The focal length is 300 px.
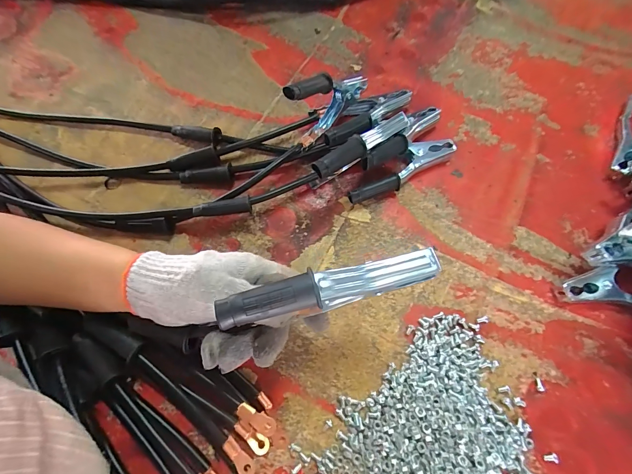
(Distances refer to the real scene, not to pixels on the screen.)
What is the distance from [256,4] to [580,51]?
1.685ft

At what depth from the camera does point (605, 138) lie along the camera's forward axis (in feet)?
1.317

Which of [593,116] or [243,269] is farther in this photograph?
[593,116]

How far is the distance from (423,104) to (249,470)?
1.542ft

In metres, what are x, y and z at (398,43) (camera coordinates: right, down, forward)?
(0.129, -0.303, 0.470)

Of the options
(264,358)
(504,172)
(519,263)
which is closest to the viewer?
(264,358)

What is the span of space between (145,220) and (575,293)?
465mm

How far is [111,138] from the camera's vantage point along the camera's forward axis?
40.1 cm

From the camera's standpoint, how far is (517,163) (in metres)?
0.388

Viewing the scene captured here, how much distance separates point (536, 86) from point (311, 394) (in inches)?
20.23

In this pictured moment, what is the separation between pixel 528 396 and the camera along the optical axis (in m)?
0.291

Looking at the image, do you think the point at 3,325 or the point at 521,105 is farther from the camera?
the point at 521,105

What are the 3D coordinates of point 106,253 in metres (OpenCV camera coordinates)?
(-0.167, 0.013, 0.240)

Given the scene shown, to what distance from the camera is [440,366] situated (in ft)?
0.955

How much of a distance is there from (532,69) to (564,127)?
0.110 m

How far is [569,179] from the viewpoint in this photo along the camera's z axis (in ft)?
1.249

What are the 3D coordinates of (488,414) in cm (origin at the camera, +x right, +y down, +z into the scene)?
(15.9, 16.4, 27.7)

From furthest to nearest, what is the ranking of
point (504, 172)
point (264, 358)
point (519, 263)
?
point (504, 172), point (519, 263), point (264, 358)

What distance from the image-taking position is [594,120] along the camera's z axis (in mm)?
412

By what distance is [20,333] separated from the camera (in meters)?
0.274

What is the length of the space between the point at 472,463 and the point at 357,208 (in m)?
0.264

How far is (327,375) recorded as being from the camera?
0.981ft

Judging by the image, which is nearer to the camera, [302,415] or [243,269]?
[243,269]
